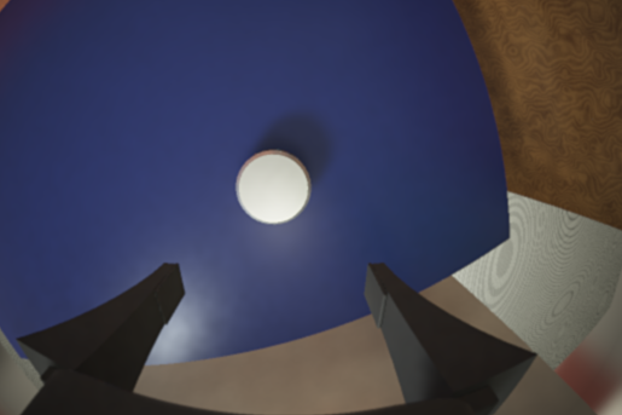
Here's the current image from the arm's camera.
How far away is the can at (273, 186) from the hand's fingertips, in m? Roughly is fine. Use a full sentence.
Measured at the fingertips, my distance to the can at (273, 186) is 0.19 metres.
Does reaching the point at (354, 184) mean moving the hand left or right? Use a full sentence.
In this image, the point at (354, 184) sits on the gripper's right.
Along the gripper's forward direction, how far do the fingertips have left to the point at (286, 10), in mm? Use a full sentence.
Along where the gripper points, the separation between its tips and the point at (286, 10) is 237 millimetres.
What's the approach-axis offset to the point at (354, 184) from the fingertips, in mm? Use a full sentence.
For the fingertips to be even with the point at (354, 184), the arm must advance 231 millimetres.
